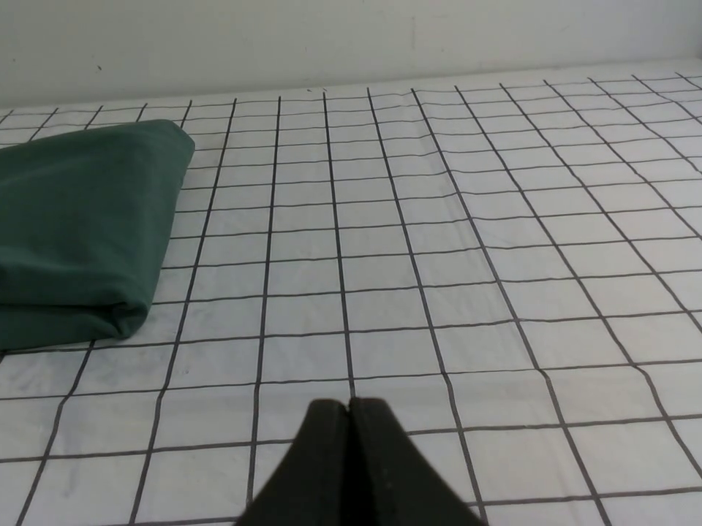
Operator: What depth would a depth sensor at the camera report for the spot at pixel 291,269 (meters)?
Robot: 0.414 meters
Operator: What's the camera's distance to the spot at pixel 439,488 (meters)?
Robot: 0.084 meters
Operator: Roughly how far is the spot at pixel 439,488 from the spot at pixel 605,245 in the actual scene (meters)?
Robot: 0.375 meters
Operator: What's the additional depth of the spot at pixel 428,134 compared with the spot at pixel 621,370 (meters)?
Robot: 0.255 meters
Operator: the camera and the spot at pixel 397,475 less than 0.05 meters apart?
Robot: No
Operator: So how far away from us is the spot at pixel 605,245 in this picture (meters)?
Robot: 0.426 meters
